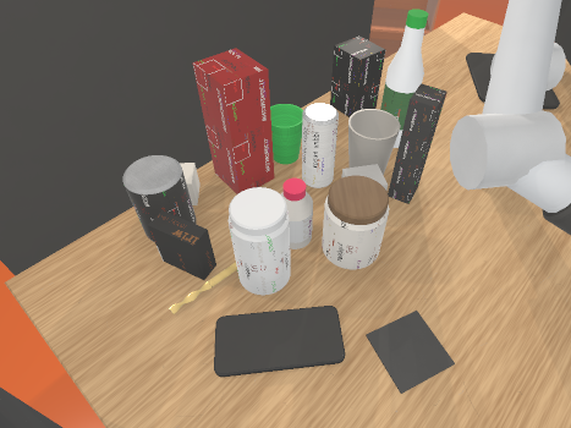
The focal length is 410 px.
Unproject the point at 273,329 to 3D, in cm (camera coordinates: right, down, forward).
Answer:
(-1.4, 14.1, 50.0)

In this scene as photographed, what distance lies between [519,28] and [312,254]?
0.37 m

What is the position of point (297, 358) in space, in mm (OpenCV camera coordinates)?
(15, 168, 474)

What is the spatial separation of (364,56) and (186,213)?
16.25 inches

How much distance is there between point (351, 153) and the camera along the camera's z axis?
2.046 ft

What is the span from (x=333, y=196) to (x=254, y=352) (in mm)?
209

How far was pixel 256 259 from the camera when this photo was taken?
18.72 inches

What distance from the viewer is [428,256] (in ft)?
1.88

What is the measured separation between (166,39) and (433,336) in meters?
0.80

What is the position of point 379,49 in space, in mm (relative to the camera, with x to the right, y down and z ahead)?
(172, -300, 724)

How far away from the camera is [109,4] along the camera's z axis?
2.563 ft

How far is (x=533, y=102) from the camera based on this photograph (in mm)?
357

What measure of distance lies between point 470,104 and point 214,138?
1.808 feet

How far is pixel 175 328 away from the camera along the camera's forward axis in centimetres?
51.5

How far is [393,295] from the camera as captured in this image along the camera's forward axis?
534 millimetres

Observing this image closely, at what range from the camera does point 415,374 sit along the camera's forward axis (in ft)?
1.51

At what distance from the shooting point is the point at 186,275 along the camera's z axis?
565mm

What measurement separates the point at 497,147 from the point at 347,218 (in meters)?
0.20
